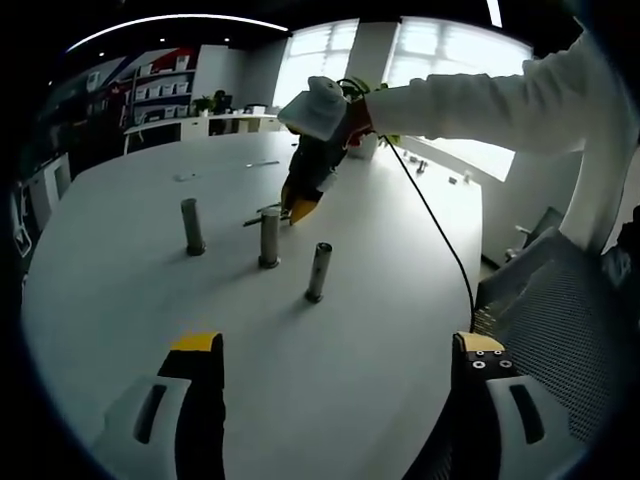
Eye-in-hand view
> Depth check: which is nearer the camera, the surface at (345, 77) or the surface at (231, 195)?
The surface at (231, 195).
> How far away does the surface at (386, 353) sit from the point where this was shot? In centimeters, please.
Roughly 17.1 cm.
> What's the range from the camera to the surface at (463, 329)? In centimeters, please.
Roughly 20.5 cm.
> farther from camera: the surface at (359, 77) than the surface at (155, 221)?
Yes.
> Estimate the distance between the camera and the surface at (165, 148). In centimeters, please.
Roughly 59.2 cm.
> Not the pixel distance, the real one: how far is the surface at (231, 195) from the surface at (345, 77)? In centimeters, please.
Roughly 303.1 cm.
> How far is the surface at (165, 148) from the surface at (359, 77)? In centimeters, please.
Roughly 269.1 cm.
